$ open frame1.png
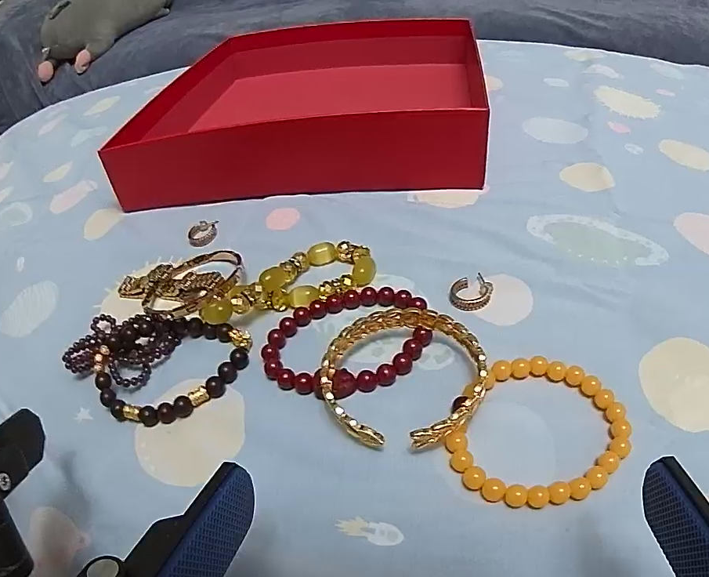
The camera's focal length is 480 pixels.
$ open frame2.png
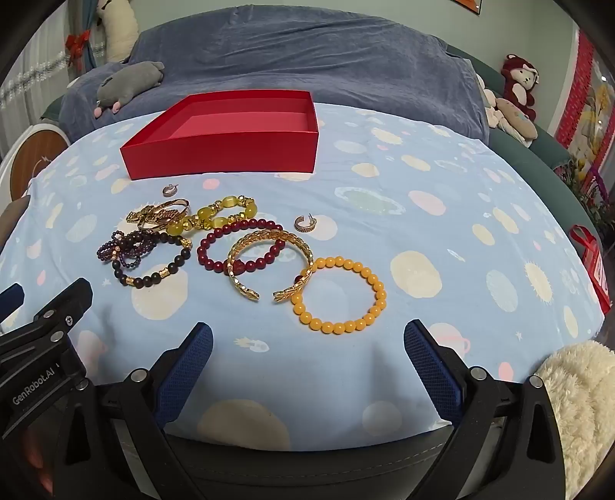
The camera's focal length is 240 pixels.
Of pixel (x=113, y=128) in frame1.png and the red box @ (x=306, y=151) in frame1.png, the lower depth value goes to the red box @ (x=306, y=151) in frame1.png.
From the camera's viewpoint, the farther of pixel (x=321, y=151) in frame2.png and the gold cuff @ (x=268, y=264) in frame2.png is pixel (x=321, y=151) in frame2.png.
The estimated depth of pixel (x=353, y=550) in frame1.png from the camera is 13.6 cm.
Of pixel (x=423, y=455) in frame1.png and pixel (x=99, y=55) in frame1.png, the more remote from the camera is pixel (x=99, y=55) in frame1.png.
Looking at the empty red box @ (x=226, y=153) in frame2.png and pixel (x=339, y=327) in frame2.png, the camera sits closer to pixel (x=339, y=327) in frame2.png.
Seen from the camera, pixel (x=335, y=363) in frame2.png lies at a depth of 13.2 cm.
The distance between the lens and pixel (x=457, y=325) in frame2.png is 15.2 cm.
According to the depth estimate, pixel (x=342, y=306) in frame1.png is 21.2 cm from the camera.
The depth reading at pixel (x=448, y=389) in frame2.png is 6.5 cm.
